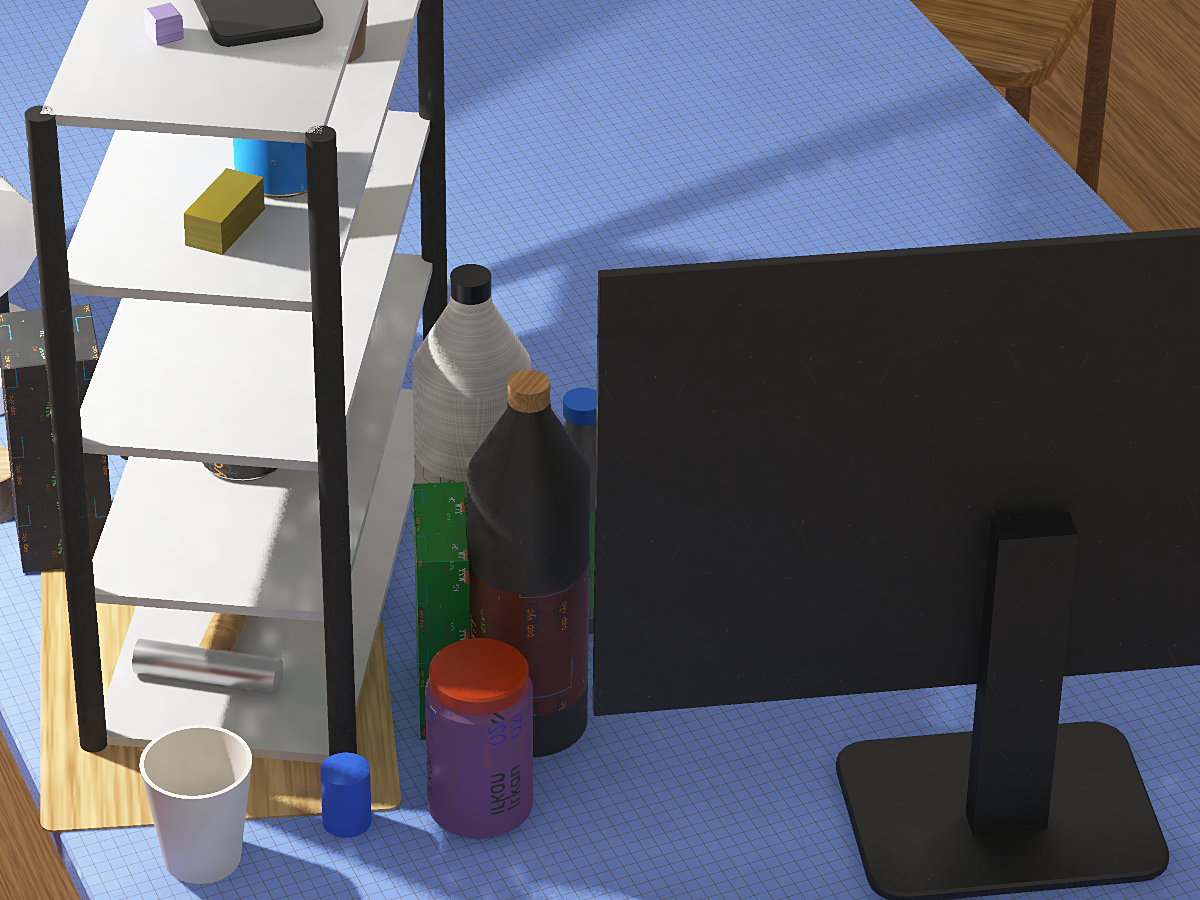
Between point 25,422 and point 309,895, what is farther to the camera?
point 25,422

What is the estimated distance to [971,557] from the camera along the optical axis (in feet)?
9.061

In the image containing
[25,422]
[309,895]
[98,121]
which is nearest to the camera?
[98,121]

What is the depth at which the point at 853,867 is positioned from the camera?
112.98 inches

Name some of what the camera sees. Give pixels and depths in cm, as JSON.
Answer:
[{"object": "cylinder", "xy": [346, 795], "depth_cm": 286.2}, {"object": "block", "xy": [224, 211], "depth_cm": 274.3}]

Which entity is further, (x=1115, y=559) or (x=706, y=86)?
(x=706, y=86)

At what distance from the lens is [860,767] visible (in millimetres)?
2942

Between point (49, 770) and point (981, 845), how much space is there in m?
0.684

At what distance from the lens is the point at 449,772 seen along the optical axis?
9.358ft

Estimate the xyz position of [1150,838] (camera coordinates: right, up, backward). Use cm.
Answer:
(39.7, -28.0, -288.3)

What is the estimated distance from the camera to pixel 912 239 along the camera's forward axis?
3.522 meters

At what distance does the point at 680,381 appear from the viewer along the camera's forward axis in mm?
2637

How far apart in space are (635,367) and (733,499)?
13.5cm

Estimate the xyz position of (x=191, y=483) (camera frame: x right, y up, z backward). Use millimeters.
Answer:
(-305, -25, -2986)

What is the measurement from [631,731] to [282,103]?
1.970 ft

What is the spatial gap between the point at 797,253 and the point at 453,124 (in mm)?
370

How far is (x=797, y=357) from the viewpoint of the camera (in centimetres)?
263.8

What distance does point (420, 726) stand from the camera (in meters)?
2.967
